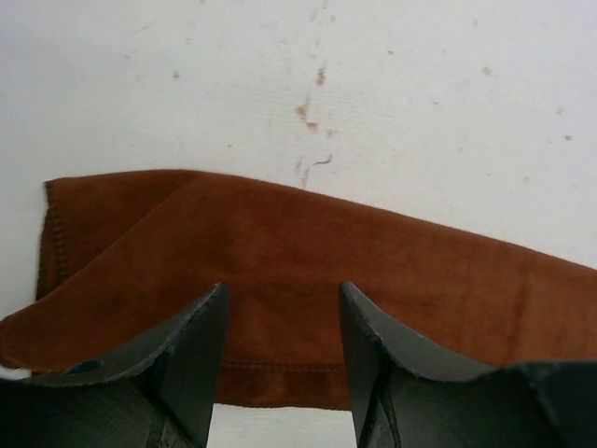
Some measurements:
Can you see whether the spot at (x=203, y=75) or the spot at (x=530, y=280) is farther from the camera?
The spot at (x=530, y=280).
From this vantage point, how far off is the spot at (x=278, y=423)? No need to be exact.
Roughly 251 millimetres.
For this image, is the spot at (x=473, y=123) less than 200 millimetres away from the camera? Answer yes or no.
No.
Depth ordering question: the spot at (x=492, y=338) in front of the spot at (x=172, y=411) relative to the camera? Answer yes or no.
No.
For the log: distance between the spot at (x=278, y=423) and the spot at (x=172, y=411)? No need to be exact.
Roughly 198 millimetres.
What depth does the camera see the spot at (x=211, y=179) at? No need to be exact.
Roughly 245 millimetres.
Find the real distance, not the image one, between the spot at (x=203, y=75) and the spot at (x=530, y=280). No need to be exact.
Roughly 317 millimetres.
